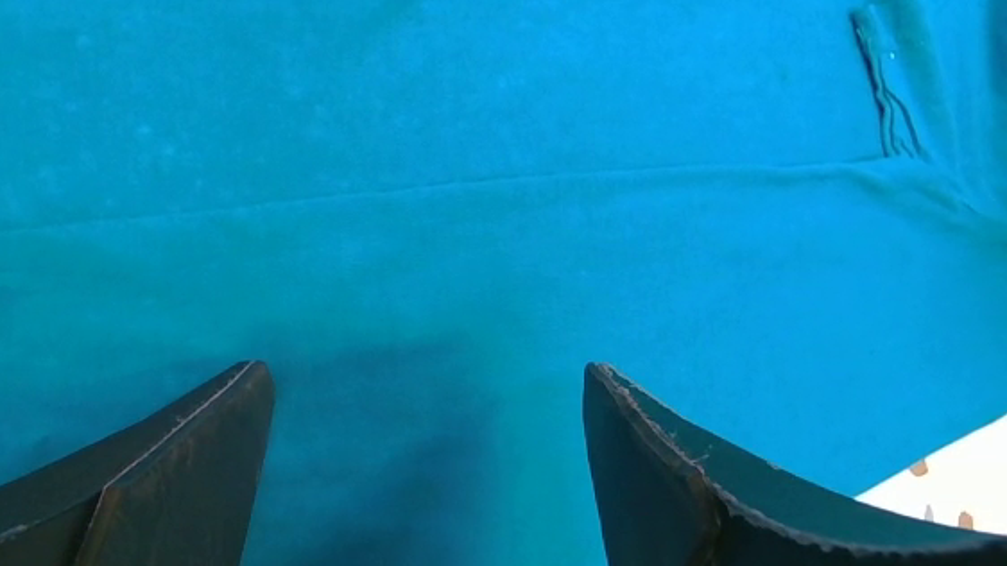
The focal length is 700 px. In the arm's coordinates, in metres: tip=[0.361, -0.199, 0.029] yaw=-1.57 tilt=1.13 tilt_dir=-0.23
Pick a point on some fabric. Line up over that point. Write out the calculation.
Fabric: pixel (429, 122)
Going straight down, the gripper lands at: (390, 384)
Gap right in the image ~ 0.009 m
Gap up in the image ~ 0.069 m
Image right, in the arm's axes = (cos(yaw), sin(yaw)) = (cos(-1.57), sin(-1.57)) = (0.001, -1.000)
Image up, in the arm's axes = (-sin(yaw), cos(yaw)) = (1.000, 0.001)
Move = gap right * image right + gap up * image up = 0.009 * (0.001, -1.000) + 0.069 * (1.000, 0.001) = (0.069, -0.009) m
New position = tip + move = (0.361, -0.199) + (0.069, -0.009) = (0.430, -0.208) m
Distance to move = sqrt(0.069**2 + (-0.009)**2) = 0.070 m
Lined up before moving (within 0.02 m)? 0.070 >= 0.02, so no
